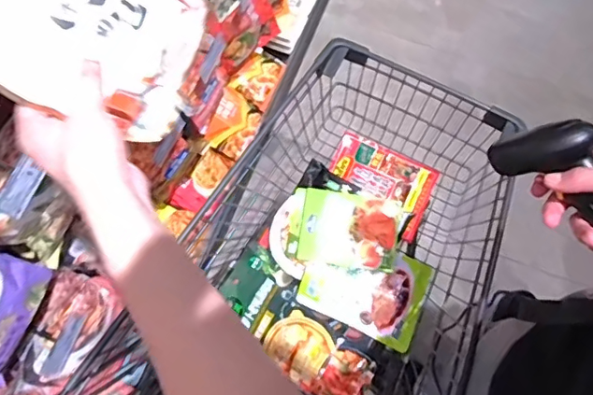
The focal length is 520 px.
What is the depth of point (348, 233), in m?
1.006
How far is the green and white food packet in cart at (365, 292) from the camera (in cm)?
101.3
